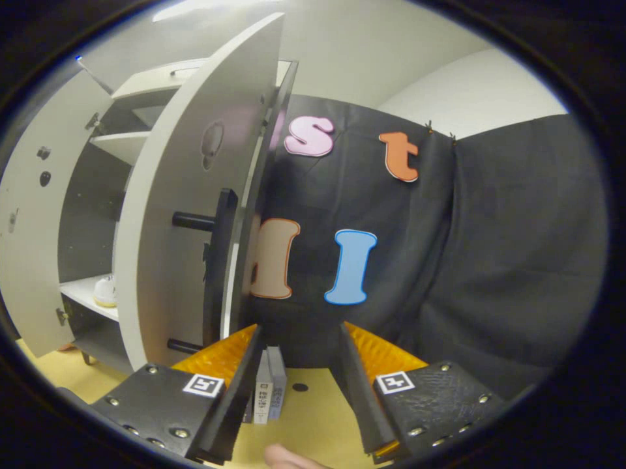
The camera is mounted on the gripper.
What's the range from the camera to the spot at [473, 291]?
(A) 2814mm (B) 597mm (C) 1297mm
B
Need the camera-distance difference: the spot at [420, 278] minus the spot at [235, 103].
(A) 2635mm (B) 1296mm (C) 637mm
C
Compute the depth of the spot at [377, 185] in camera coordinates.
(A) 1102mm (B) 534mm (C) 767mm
C
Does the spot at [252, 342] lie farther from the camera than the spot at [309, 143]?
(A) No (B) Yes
A
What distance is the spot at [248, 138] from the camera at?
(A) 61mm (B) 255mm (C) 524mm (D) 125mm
B
